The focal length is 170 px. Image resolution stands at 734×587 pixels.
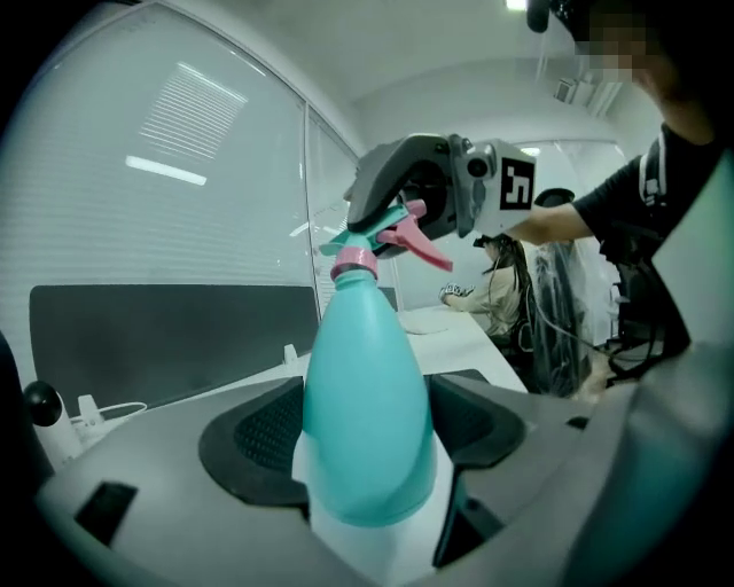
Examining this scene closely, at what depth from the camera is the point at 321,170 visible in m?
0.935

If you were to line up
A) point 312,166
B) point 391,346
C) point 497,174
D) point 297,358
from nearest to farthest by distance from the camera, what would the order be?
1. point 391,346
2. point 497,174
3. point 297,358
4. point 312,166

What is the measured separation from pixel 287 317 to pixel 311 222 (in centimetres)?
47.4

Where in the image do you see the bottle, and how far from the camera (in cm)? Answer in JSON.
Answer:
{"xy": [371, 413], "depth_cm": 5.9}

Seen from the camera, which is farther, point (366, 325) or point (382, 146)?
point (382, 146)

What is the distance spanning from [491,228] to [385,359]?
16.9 centimetres

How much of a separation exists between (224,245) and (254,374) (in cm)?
37.6

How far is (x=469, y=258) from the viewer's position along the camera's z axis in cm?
156.2

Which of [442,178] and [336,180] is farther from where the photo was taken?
[336,180]

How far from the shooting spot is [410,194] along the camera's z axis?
165 mm

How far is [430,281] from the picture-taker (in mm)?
1726

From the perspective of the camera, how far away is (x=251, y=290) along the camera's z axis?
450mm

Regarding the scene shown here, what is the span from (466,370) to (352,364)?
283 millimetres

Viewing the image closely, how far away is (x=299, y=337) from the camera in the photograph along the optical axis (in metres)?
0.580

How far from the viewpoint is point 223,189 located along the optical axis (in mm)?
403

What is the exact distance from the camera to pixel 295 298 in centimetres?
59.4

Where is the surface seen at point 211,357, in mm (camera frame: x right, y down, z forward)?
(-368, 154, 316)

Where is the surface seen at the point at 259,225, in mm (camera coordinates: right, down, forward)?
(-371, -235, 525)
